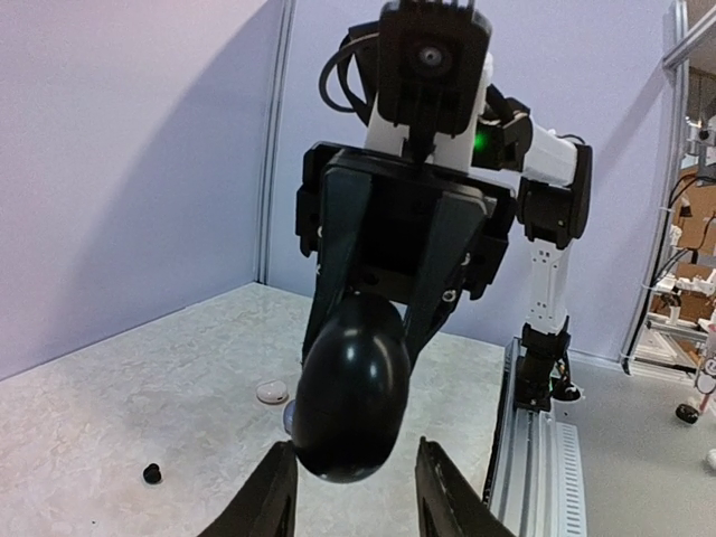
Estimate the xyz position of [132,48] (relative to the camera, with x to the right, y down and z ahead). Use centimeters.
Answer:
(-42.3, -40.8, 56.1)

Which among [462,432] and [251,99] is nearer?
[462,432]

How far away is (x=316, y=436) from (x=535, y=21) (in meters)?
0.963

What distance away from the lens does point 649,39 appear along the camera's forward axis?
58.7cm

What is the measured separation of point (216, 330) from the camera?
0.752 metres

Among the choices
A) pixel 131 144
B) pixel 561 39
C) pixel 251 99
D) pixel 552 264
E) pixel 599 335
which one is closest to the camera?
pixel 552 264

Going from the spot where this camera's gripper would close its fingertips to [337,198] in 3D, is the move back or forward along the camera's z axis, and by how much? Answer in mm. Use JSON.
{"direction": "forward", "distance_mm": 52}

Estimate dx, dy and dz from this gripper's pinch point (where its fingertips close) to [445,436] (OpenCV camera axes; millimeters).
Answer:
(132, 200, 413)

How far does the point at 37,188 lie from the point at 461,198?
2.155ft

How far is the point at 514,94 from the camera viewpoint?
76.1cm

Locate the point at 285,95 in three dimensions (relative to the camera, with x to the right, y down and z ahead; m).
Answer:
(-0.197, -0.479, 1.008)

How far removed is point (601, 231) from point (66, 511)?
1.043 meters

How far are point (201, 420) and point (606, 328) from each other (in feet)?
2.847

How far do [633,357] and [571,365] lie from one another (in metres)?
0.188

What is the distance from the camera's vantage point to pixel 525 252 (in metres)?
0.830

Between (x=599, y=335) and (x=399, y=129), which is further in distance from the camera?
(x=599, y=335)

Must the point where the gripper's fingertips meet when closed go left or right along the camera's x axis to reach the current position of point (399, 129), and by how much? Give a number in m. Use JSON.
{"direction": "right", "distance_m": 0.020}

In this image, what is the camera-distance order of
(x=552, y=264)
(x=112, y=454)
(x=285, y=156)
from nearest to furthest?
1. (x=112, y=454)
2. (x=552, y=264)
3. (x=285, y=156)

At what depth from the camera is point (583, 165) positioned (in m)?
0.404

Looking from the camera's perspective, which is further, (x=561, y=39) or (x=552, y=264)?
(x=561, y=39)

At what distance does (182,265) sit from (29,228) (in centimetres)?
39.5

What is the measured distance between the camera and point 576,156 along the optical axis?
0.406 metres

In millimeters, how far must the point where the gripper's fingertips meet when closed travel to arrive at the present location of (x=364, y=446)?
24

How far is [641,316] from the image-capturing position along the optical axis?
712 millimetres

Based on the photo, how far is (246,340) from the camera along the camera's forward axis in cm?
73.0

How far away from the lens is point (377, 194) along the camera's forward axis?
159 millimetres

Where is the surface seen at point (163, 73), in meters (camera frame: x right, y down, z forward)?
(-0.393, -0.391, 0.651)
